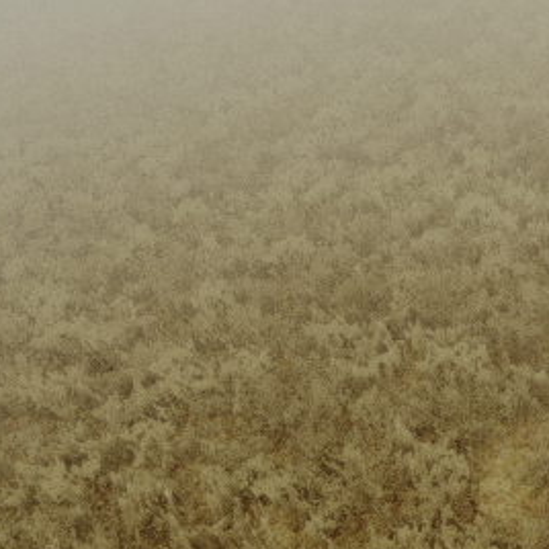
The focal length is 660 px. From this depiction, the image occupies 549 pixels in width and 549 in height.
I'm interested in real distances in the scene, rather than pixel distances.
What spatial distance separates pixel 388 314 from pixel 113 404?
291 cm

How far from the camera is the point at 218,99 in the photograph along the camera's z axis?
13202 millimetres

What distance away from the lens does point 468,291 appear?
22.3 ft

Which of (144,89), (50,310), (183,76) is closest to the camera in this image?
(50,310)

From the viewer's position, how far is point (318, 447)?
5149 mm

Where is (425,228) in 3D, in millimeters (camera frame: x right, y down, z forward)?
(1905, -578, 7976)

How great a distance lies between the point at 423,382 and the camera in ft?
18.5

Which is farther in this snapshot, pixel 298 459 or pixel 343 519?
pixel 298 459

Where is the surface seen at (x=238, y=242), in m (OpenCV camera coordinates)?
(-0.39, -0.41, 8.72)

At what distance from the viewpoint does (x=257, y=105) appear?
40.0ft

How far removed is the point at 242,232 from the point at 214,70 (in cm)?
775

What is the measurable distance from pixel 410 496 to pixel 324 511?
2.07 ft

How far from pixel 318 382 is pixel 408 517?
4.77 feet

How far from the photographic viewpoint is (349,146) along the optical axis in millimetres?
10279

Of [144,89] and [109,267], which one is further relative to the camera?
[144,89]

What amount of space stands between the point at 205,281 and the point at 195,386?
5.71ft

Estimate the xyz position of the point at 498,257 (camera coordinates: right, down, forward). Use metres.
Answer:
(2.36, -0.18, 6.55)

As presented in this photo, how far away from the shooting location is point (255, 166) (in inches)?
393

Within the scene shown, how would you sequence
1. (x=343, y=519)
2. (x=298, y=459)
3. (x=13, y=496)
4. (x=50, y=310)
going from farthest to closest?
(x=50, y=310) → (x=13, y=496) → (x=298, y=459) → (x=343, y=519)

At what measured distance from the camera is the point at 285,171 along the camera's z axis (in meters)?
10.1

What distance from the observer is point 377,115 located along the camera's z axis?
1086 centimetres

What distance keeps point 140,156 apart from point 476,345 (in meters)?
8.29

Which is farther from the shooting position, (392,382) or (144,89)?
(144,89)
